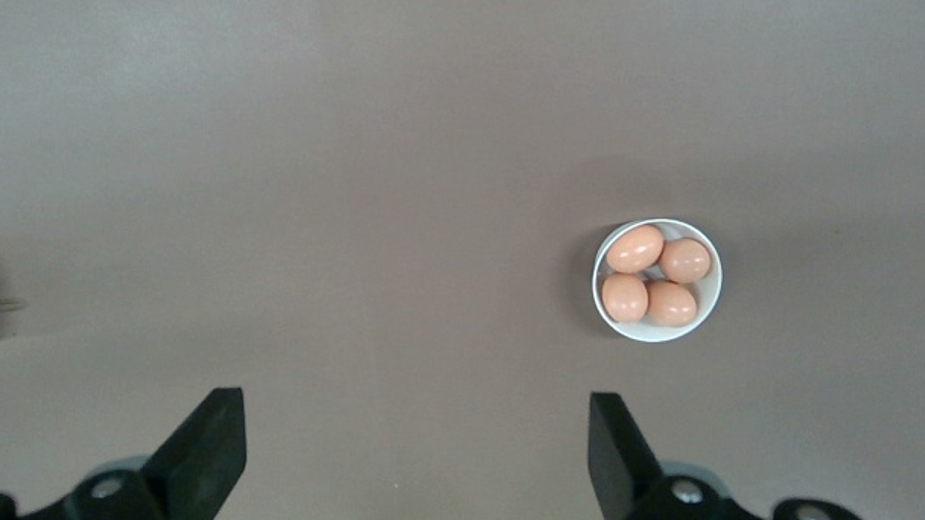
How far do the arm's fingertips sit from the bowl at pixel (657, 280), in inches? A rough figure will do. 17
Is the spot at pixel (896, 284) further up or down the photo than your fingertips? up
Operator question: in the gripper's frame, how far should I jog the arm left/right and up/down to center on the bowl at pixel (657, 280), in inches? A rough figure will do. right by 8; down by 3
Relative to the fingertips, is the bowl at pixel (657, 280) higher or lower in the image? higher
